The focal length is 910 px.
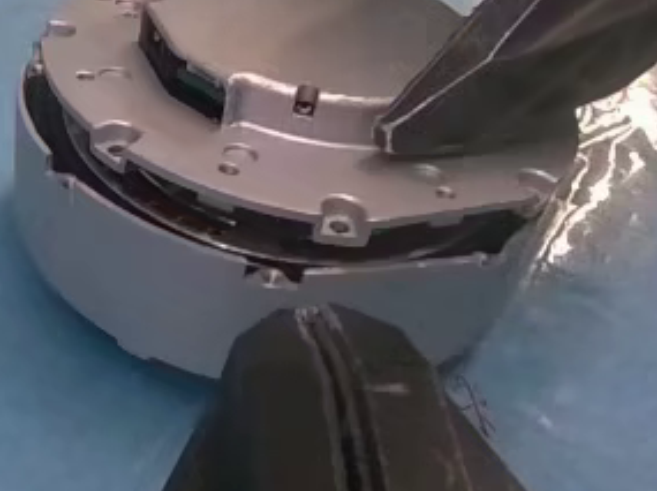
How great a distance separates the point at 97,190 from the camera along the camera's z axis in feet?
0.441

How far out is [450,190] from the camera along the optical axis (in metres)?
0.134

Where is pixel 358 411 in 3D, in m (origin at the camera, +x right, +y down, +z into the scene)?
(0.002, 0.013, 0.074)

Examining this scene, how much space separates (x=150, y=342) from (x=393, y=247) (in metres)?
0.041

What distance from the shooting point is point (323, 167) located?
0.133m

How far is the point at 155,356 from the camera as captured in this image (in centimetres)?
14.3

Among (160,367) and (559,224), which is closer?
(160,367)

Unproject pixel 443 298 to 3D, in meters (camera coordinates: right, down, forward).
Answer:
(0.017, 0.008, 0.141)

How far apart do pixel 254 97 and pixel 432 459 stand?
78 mm

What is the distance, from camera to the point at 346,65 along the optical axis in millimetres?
145

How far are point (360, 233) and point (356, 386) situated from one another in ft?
0.167

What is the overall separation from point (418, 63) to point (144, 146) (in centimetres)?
4.8

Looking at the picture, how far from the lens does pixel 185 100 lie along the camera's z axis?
0.142m

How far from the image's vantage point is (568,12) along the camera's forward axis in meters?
0.132

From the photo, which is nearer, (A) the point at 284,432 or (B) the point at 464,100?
(A) the point at 284,432

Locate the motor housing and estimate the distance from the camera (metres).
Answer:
[254, 277], 0.129 metres

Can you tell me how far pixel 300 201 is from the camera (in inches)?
4.95
